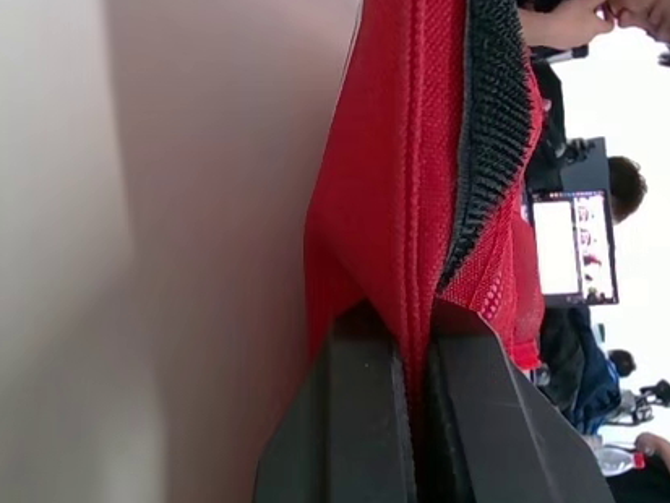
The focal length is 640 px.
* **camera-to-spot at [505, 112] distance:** 0.087 metres
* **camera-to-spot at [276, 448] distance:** 0.065 metres
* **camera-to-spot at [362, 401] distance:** 0.066 metres
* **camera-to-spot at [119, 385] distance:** 0.083 metres
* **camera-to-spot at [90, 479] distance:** 0.077 metres
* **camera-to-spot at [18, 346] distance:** 0.074 metres
